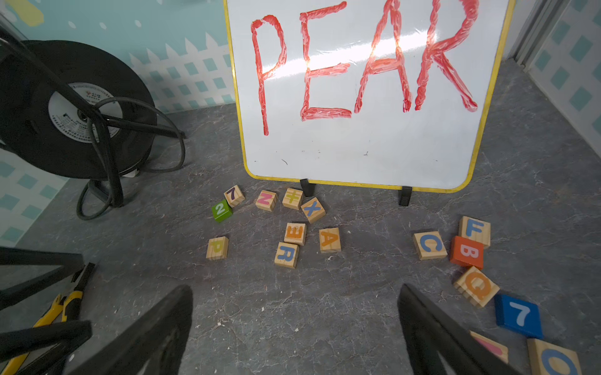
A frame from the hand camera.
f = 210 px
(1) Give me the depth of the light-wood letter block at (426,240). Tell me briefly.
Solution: The estimated depth of the light-wood letter block at (426,240) from the camera is 276 millimetres.
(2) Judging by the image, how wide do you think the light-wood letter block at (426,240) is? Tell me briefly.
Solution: The width of the light-wood letter block at (426,240) is 34 millimetres.
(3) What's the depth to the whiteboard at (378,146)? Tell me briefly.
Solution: The estimated depth of the whiteboard at (378,146) from the camera is 307 millimetres.
